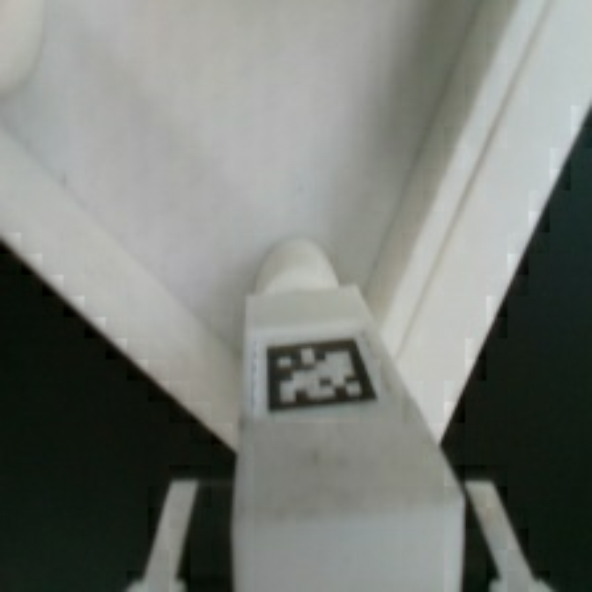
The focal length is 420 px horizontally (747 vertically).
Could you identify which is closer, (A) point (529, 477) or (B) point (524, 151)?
(B) point (524, 151)

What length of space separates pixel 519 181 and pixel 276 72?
0.257 feet

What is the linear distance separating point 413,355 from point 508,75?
53 millimetres

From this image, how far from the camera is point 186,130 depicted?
143 mm

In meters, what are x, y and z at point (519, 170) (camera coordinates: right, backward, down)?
(0.064, -0.123, -0.020)

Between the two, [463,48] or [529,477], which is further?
[529,477]

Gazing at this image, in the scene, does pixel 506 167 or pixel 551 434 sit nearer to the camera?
pixel 506 167

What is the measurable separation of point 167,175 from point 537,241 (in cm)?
13.5

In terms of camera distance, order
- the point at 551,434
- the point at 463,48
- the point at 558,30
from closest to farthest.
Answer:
1. the point at 558,30
2. the point at 463,48
3. the point at 551,434

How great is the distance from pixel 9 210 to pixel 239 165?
0.070 metres

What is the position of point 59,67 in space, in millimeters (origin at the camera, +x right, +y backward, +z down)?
(-79, -138, -42)

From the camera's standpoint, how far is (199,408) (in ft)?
0.432

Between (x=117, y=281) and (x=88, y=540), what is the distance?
7.1cm

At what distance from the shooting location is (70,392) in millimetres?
157

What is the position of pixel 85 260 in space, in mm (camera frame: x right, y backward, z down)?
(-66, -129, -5)

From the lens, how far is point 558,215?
0.504 ft

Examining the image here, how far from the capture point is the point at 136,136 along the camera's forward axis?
0.143 meters

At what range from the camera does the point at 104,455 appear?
16.2cm

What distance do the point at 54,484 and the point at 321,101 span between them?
0.131 m

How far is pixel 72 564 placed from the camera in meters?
0.169

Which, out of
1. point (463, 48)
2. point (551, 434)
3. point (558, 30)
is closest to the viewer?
point (558, 30)

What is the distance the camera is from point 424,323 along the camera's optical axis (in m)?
0.130

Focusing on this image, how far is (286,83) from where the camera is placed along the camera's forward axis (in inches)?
5.59
